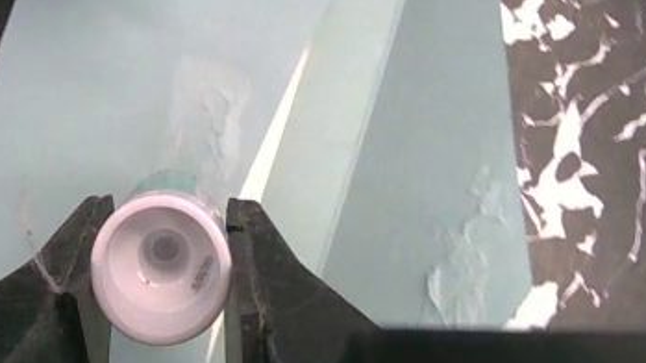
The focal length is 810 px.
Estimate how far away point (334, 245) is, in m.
0.229
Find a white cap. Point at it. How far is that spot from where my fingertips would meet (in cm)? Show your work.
Where the fingertips would meet: at (169, 218), depth ≈ 14.9 cm
White cap: at (160, 252), depth ≈ 11.9 cm
Ahead = object depth − fingertip depth = 11.9 − 14.9 = -3.0 cm
Right of the fingertips ≈ 0.0 cm
Down from the fingertips ≈ 0.2 cm
Straight-line distance = √(ahead² + right² + down²) = √((-3.0)² + 0.0² + 0.2²) = 3.0 cm
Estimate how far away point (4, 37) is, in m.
0.241
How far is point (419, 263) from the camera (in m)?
0.225
